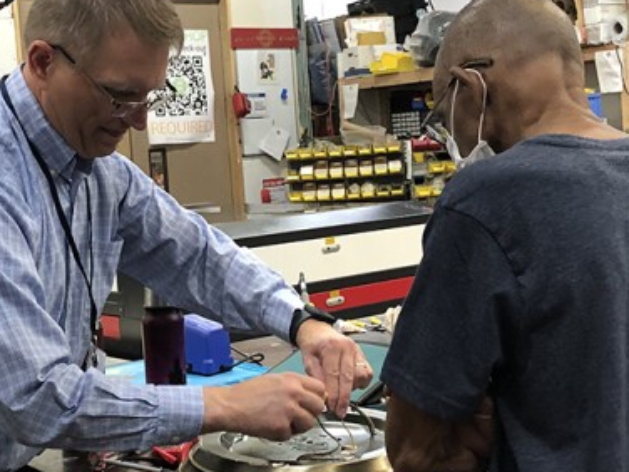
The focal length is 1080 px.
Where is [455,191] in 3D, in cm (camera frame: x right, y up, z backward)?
(17, 5, -127)

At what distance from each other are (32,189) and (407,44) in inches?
181

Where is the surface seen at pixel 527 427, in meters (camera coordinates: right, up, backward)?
(0.25, -0.22, -1.25)

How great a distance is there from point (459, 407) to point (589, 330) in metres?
0.18

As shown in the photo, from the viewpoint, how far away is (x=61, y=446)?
61.0 inches

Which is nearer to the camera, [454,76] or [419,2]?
[454,76]

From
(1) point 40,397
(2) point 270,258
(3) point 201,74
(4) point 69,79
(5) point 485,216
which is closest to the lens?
(5) point 485,216

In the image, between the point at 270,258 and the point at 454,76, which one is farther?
the point at 270,258

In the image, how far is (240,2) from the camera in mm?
6826

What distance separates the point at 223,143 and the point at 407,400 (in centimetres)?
573

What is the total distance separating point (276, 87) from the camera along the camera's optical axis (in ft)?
23.1

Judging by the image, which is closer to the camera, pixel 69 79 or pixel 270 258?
pixel 69 79

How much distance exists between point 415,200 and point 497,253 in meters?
4.14

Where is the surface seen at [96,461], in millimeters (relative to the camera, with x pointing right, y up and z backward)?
(-378, -390, -1868)

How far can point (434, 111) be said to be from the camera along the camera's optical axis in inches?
67.3

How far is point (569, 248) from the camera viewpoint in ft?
3.94

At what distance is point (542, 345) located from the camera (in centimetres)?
122

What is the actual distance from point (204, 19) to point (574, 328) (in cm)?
581

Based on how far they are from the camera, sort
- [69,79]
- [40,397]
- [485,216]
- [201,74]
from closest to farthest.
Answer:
1. [485,216]
2. [40,397]
3. [69,79]
4. [201,74]

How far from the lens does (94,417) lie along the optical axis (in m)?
1.52

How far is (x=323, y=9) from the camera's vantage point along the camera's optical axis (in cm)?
982

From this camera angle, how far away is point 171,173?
6759 mm

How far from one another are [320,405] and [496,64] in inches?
21.6
